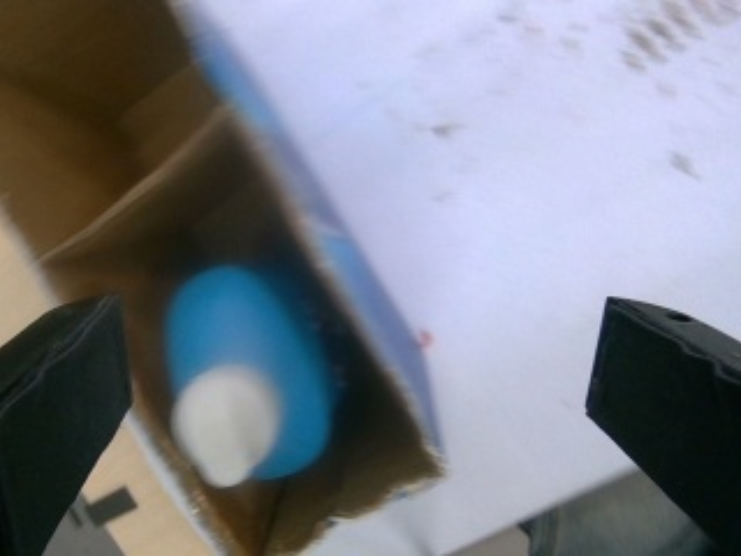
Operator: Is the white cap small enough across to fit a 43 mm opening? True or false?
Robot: true
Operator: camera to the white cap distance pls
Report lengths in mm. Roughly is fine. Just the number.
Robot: 149
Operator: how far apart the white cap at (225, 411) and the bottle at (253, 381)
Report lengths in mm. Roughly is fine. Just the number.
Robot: 15
